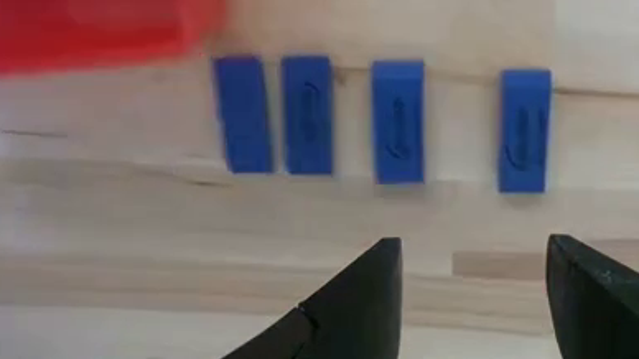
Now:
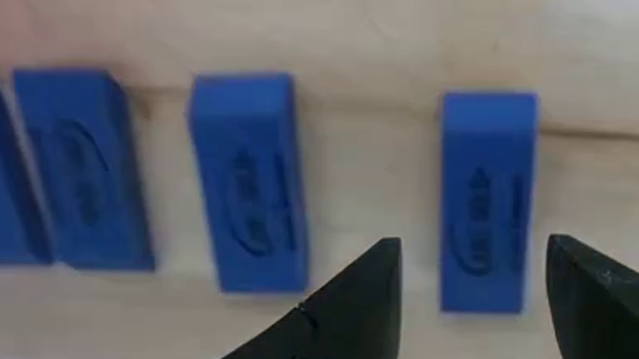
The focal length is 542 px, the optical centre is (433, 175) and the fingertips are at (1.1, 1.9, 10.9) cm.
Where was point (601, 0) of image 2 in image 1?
[581, 22]
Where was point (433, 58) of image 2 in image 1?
[497, 52]
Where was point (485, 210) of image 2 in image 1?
[525, 131]
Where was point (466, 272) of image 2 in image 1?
[514, 167]
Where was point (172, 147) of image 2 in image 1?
[354, 101]
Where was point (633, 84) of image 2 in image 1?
[599, 65]
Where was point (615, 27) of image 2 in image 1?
[588, 35]
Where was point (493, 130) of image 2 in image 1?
[529, 90]
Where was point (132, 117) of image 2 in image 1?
[334, 84]
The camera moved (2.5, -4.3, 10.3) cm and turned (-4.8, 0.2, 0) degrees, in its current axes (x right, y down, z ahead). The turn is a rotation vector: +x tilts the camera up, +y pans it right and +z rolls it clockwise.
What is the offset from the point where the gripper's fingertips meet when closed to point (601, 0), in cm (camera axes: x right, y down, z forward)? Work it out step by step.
Match in image 1: (581, 22)
Lens distortion: small, but the parallax is too slight for a reliable depth
Depth by eye ≈ 10.4 cm
Right of the camera = (x − centre x) × depth ÷ focal length = (601 − 433) × 10.4 ÷ 542 = 3.2 cm
Down from the camera = (y − centre y) × depth ÷ focal length = (0 − 175) × 10.4 ÷ 542 = -3.4 cm
From the fingertips = (right, down, depth) − fingertips = (3.2, -3.4, 10.4) − (1.1, 1.9, 10.9) = (2.1, -5.3, -0.5) cm
Between the fingers? no
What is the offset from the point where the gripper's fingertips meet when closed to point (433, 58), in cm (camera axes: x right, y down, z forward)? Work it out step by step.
Match in image 1: (497, 52)
Lens distortion: small
With the camera's turn undone = (497, 52) rotated by (4.8, -0.2, 0) degrees = (497, 3)
Parallax in x = 497 − 433 = 64 px
Pixels from centre = 497 − 433 = 64 px
Depth = (focal length × move right − pixels from centre × move ahead) ÷ parallax = (542 × 2.5 − 64 × 10.3) ÷ 64 = (1355 − 659.2) ÷ 64 = 695.8 ÷ 64 = 10.9 cm
Right of the camera = (x − centre x) × depth ÷ focal length = (433 − 433) × 10.9 ÷ 542 = 0.0 cm
Down from the camera = (y − centre y) × depth ÷ focal length = (58 − 175) × 10.9 ÷ 542 = -2.4 cm
From the fingertips = (right, down, depth) − fingertips = (0.0, -2.4, 10.9) − (1.1, 1.9, 10.9) = (-1.1, -4.3, 0.0) cm
Between the fingers? no
